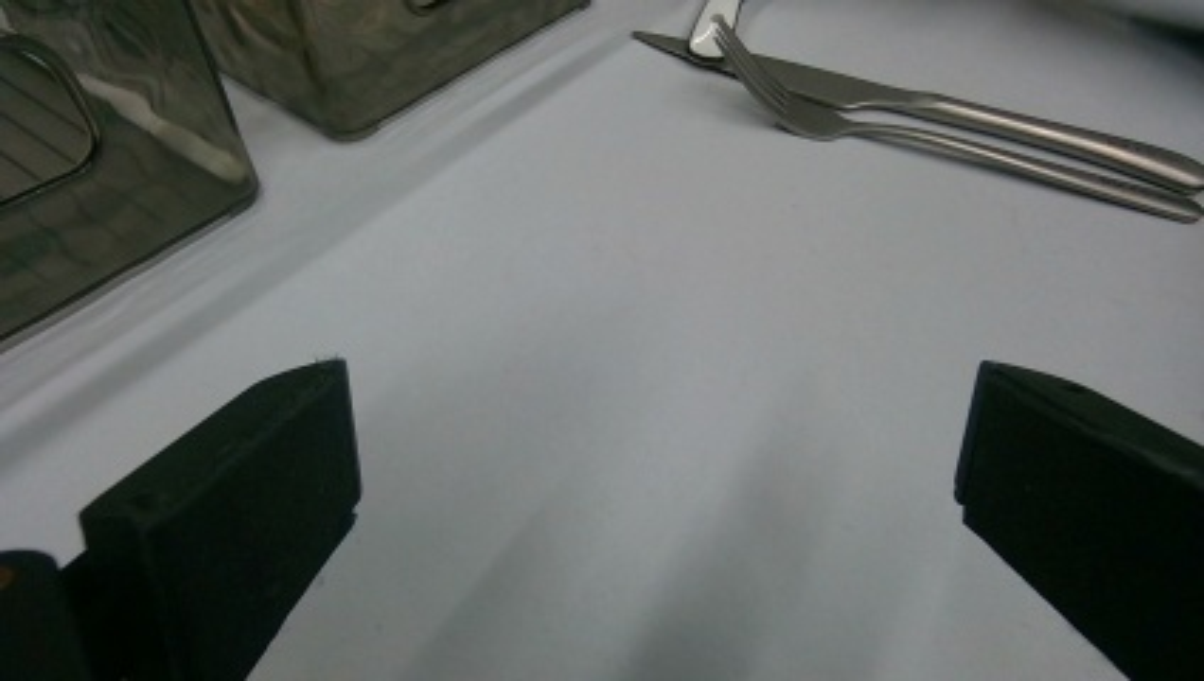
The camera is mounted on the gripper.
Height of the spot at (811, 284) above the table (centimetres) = 0.0
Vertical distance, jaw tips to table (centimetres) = 4.1
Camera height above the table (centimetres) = 13.6
